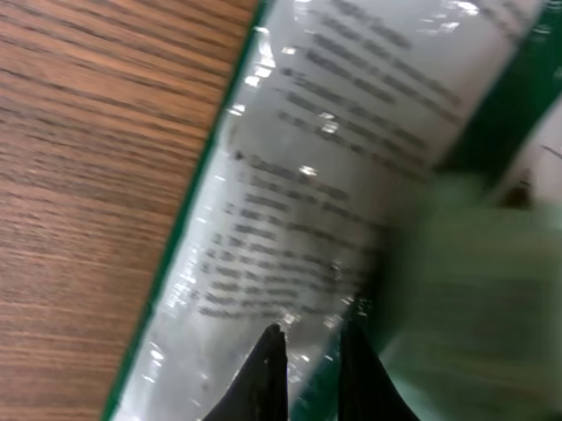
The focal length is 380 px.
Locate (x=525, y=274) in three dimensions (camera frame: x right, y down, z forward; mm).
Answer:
(52, 14, 77)

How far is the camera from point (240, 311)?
3.80 inches

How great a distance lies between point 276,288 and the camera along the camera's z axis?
9.6cm

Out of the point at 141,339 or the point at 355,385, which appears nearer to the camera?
the point at 355,385

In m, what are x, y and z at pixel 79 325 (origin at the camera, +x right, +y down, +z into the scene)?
(-0.053, 0.030, 0.104)

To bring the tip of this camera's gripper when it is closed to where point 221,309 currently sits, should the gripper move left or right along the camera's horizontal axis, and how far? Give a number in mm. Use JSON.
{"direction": "left", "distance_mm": 22}

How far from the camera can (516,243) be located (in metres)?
0.077

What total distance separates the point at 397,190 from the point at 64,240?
0.080 m

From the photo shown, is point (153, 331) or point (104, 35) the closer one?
point (104, 35)

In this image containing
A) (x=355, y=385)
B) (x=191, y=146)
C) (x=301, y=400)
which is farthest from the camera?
(x=301, y=400)

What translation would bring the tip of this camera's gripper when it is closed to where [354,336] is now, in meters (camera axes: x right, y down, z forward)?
(0.009, -0.006, -0.010)

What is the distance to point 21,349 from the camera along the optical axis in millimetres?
104

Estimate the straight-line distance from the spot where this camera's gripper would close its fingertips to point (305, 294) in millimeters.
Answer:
13

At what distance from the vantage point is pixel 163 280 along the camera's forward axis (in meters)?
0.102

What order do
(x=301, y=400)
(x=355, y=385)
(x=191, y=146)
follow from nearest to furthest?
(x=355, y=385) < (x=191, y=146) < (x=301, y=400)

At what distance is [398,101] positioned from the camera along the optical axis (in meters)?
0.083

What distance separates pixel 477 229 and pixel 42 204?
9.7 centimetres

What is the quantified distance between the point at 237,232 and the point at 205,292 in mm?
17

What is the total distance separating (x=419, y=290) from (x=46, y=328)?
9.4 centimetres

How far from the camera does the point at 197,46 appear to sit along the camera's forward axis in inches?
3.21

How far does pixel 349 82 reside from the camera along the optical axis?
0.260 feet

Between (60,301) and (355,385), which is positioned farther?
(60,301)

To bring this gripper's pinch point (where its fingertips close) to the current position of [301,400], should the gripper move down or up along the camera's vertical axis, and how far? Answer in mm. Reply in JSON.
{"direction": "down", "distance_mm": 24}

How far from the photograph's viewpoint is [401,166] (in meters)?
0.089

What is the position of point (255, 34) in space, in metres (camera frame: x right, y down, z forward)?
(-0.005, -0.038, 0.082)

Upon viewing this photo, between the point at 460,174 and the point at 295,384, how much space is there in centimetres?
7.5
